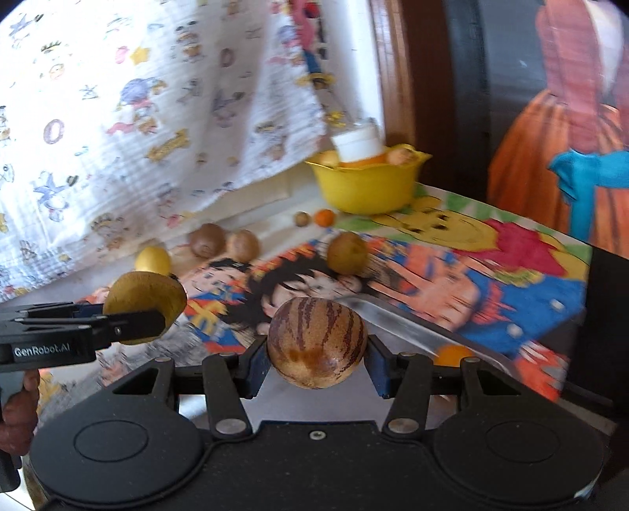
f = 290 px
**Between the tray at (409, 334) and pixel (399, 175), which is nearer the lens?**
tray at (409, 334)

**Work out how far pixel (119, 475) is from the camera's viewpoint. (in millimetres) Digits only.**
34

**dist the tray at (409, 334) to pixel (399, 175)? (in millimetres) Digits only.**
282

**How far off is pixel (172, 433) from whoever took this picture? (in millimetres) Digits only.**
49

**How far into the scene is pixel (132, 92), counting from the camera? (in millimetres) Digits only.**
277

